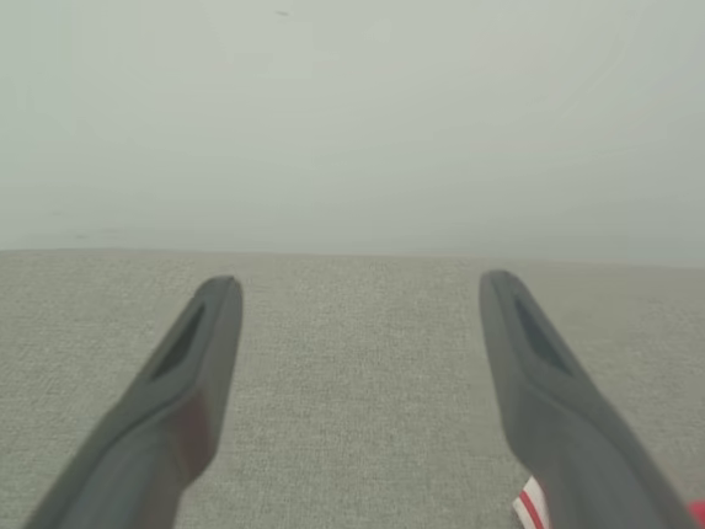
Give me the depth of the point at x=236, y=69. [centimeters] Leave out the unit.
62.1
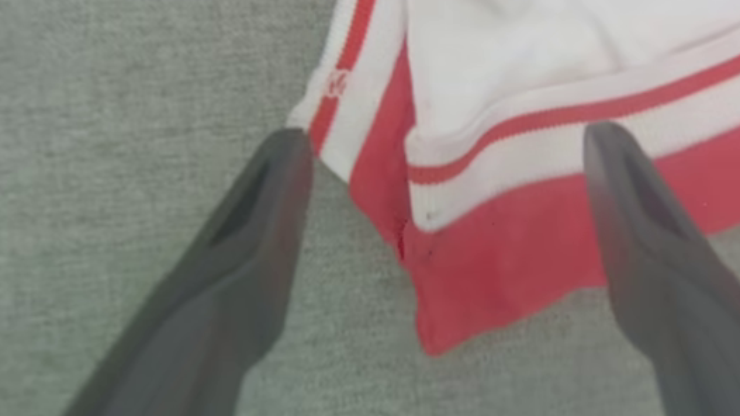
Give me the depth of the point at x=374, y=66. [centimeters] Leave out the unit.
13.6
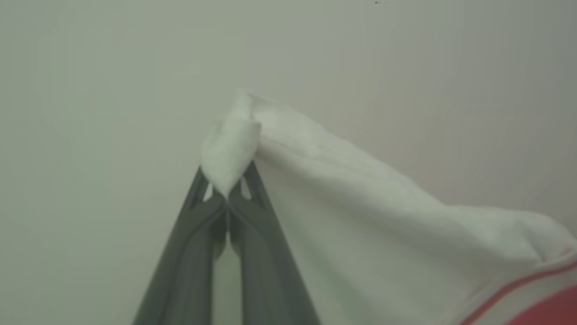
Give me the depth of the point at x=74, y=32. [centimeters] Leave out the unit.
26.0
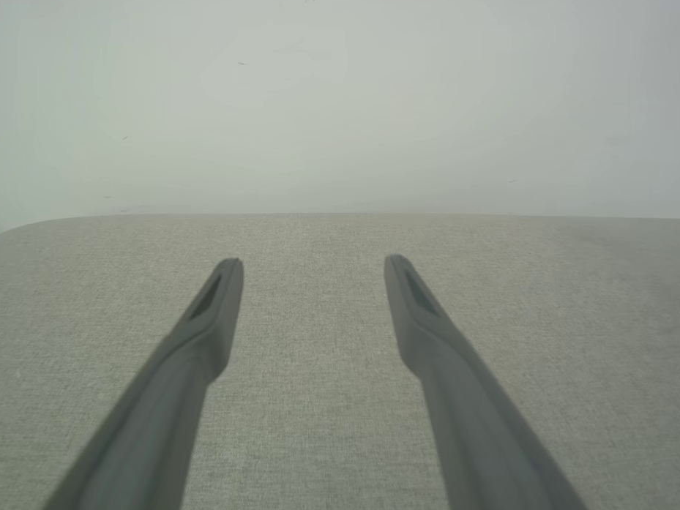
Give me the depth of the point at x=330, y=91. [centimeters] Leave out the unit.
57.0
